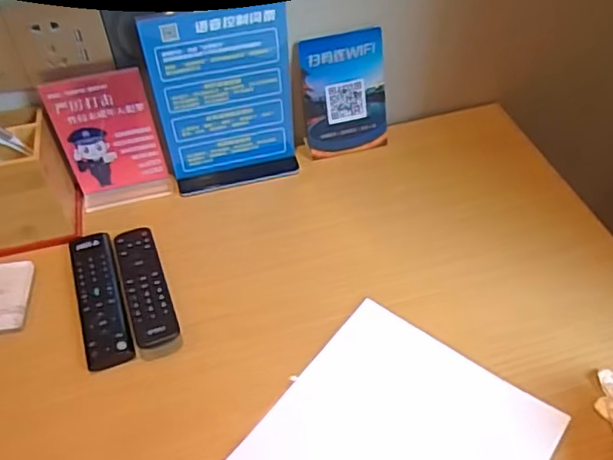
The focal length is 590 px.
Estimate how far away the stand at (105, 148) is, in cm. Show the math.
Opposite edges: (87, 75), (125, 203)
Physical size ≈ 14.7 cm
Size in pixels = √((125 - 87)² + (203 - 75)²) = 134 px
Depth = focal length × physical size / size in pixels = 590 × 14.7 / 134 = 64.7 cm
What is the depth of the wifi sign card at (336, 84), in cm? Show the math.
Opposite edges: (341, 32), (341, 153)
Physical size ≈ 14.2 cm
Size in pixels = 153 - 32 = 121 px
Depth = focal length × physical size / size in pixels = 590 × 14.2 / 121 = 69.2 cm
